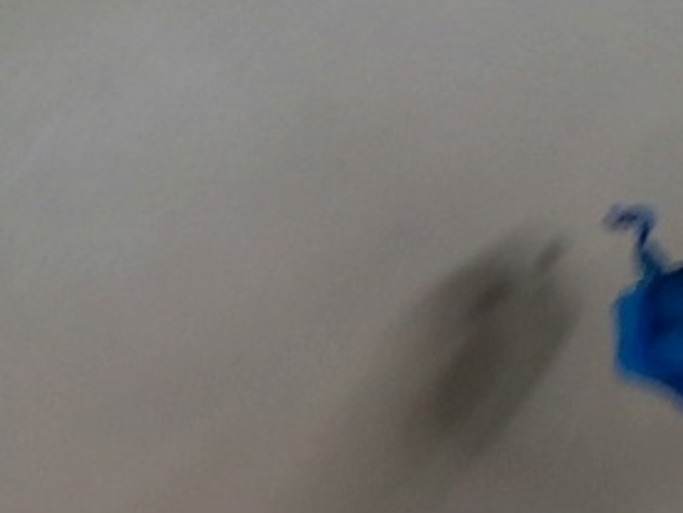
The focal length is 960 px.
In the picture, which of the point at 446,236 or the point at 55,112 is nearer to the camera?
the point at 55,112

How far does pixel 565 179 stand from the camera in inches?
22.83

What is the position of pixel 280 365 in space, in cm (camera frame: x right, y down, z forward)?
(-3.0, 5.4, 46.8)

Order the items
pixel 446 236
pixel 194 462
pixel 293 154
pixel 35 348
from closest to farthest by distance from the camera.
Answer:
1. pixel 35 348
2. pixel 194 462
3. pixel 293 154
4. pixel 446 236

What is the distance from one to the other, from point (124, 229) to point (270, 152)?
86 millimetres

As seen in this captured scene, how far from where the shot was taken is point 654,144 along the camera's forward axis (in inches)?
24.53

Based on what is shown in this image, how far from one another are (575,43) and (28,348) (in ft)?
1.21

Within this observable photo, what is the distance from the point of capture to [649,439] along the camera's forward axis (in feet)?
1.95

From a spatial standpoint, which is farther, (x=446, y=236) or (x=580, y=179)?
(x=580, y=179)

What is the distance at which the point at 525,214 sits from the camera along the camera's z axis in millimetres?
561

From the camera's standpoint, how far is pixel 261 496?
0.45 m

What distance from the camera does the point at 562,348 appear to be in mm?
565

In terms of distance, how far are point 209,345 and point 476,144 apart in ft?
0.65

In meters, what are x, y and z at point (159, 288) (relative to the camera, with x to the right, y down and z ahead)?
(-0.084, 0.015, 0.441)

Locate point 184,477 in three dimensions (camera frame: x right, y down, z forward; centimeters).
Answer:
(-7.3, 10.2, 43.5)

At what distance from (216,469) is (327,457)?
6.1 cm

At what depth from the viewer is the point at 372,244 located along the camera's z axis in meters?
0.51

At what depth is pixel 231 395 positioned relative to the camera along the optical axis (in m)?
0.45

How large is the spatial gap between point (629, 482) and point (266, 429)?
253 millimetres

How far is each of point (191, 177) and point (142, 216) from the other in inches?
1.25

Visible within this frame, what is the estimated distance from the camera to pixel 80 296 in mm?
422

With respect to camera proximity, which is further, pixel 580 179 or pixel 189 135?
pixel 580 179

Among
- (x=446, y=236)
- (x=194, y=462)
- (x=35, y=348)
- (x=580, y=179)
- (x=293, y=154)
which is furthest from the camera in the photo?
(x=580, y=179)
